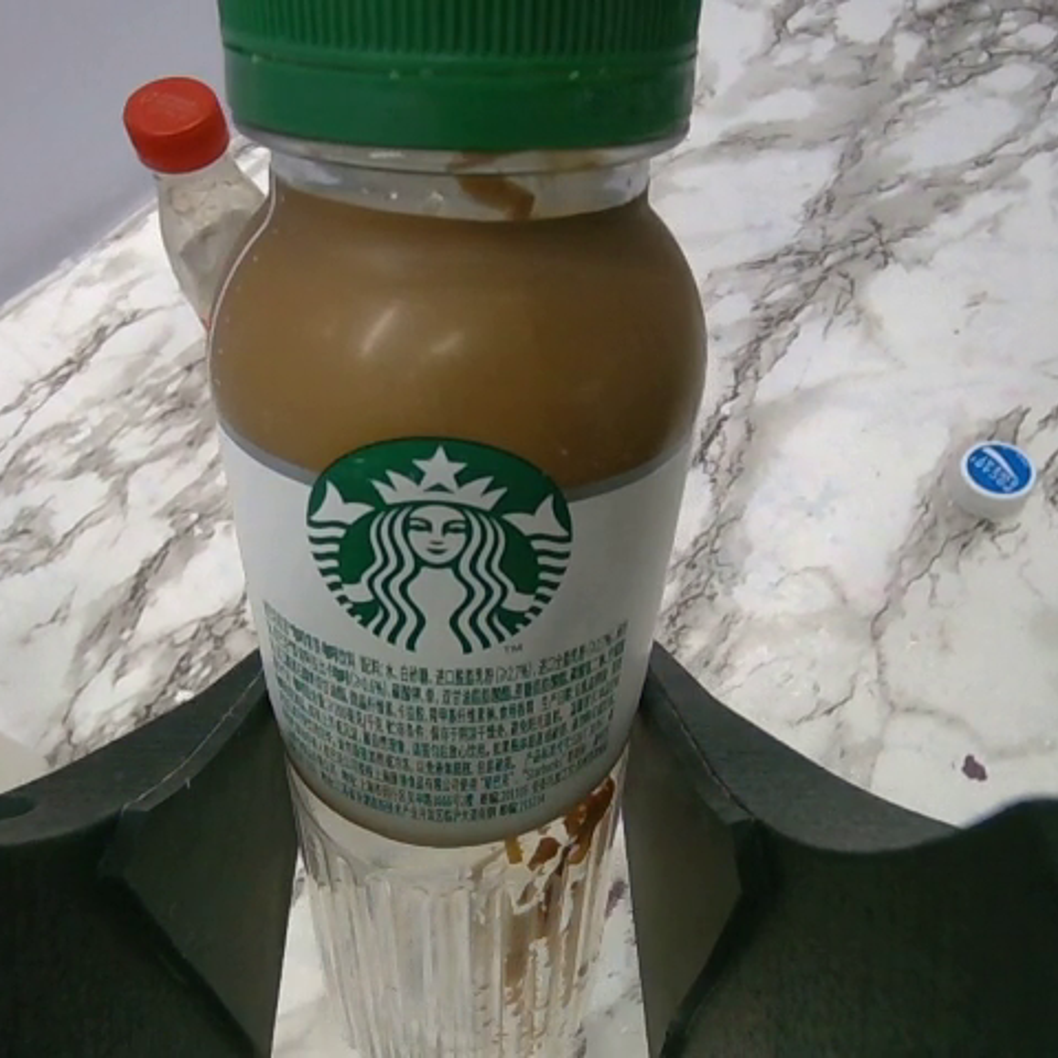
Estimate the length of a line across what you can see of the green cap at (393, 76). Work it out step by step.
Real size ≈ 4.1 cm
Opposite edges: (228, 76), (693, 76)
Apparent size = 693 - 228 = 465 px
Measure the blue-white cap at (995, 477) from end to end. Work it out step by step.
Real size ≈ 3.3 cm
Opposite edges: (965, 508), (1021, 452)
Apparent size = sqrt((1021 - 965)^2 + (508 - 452)^2) = 79 px
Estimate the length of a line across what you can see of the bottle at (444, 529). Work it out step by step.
Real size ≈ 4.7 cm
Opposite edges: (239, 529), (673, 529)
Apparent size = 673 - 239 = 434 px
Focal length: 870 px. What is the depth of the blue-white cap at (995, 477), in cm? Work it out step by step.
Distance from the camera = focal length * real size / apparent size = 870 * 3.3 / 79 = 36.3 cm
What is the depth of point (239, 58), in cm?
7.3
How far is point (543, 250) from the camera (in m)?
0.074
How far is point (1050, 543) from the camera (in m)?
0.352
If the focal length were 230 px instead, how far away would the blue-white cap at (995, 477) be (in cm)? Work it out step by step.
Distance from the camera = focal length * real size / apparent size = 230 * 3.3 / 79 = 9.6 cm
